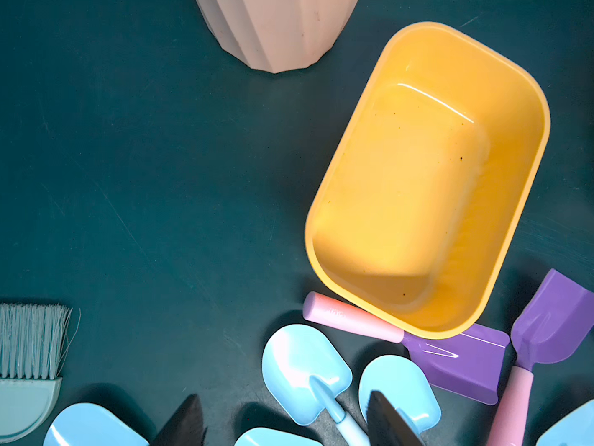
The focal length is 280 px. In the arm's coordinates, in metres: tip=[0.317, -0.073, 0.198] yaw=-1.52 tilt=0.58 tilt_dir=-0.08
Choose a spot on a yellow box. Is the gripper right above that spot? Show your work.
Yellow box: at (413, 217)
Spot straight below the gripper: (270, 304)
Gap right in the image ≈ 0.150 m
Gap up in the image ≈ 0.081 m
Image right, in the arm's axes = (cos(yaw), sin(yaw)) = (cos(-1.52), sin(-1.52)) = (0.051, -0.999)
Image up, in the arm's axes = (-sin(yaw), cos(yaw)) = (0.999, 0.051)
Move = gap right · image right + gap up · image up = 0.150 · (0.051, -0.999) + 0.081 · (0.999, 0.051) = (0.089, -0.146) m
New position = tip + move = (0.317, -0.073) + (0.089, -0.146) = (0.406, -0.219) m
Length of the move = √(0.089² + (-0.146)²) = 0.171 m
Lined up (within 0.02 m)? 0.171 ≥ 0.02, so no
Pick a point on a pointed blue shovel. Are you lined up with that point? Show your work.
Pointed blue shovel: at (304, 369)
Spot straight below the gripper: (270, 304)
Gap right in the image ≈ 0.032 m
Gap up in the image ≈ -0.055 m
Image right, in the arm's axes = (cos(yaw), sin(yaw)) = (cos(-1.52), sin(-1.52)) = (0.051, -0.999)
Image up, in the arm's axes = (-sin(yaw), cos(yaw)) = (0.999, 0.051)
Move = gap right · image right + gap up · image up = 0.032 · (0.051, -0.999) + (-0.055) · (0.999, 0.051) = (-0.053, -0.035) m
New position = tip + move = (0.317, -0.073) + (-0.053, -0.035) = (0.264, -0.108) m
Length of the move = √((-0.053)² + (-0.035)²) = 0.064 m
Lined up (within 0.02 m)? 0.064 ≥ 0.02, so no
